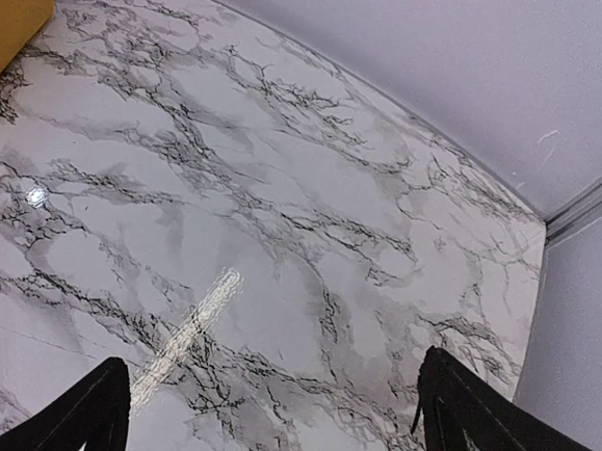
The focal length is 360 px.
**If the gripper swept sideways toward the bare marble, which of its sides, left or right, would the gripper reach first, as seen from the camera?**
Right

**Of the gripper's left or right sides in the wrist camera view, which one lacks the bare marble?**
Right

